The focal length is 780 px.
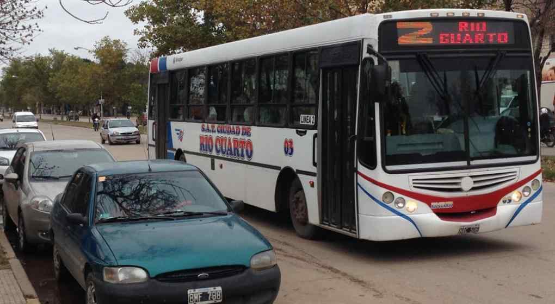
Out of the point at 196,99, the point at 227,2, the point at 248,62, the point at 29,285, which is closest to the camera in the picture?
the point at 29,285

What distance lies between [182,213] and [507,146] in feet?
14.5

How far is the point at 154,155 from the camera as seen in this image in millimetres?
18281

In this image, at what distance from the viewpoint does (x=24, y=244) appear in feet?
35.2

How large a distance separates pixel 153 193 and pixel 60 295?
1.83m

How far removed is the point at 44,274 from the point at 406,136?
477cm

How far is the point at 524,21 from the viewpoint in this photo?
32.6ft

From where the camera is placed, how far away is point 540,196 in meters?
9.94

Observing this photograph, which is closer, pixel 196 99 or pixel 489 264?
pixel 489 264

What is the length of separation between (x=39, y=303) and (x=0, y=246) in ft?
11.2

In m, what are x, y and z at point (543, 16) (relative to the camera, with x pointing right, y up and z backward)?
(7.93, 4.06, -23.17)

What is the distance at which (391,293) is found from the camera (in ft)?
25.7

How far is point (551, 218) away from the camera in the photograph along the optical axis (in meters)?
12.8

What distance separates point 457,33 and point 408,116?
128 cm

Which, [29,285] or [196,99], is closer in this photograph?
[29,285]

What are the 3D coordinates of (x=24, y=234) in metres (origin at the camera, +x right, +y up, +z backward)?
(-3.45, -1.13, -10.59)

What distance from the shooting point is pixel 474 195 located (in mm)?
9383

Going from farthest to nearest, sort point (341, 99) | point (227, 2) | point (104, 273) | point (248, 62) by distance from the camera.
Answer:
point (227, 2) > point (248, 62) > point (341, 99) > point (104, 273)

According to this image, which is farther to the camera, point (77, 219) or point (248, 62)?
point (248, 62)

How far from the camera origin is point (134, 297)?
6203mm

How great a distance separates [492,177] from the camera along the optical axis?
31.2ft

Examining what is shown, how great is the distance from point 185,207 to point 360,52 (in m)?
3.18

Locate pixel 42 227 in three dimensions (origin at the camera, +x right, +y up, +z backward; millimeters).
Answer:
(-3087, -991, -10234)
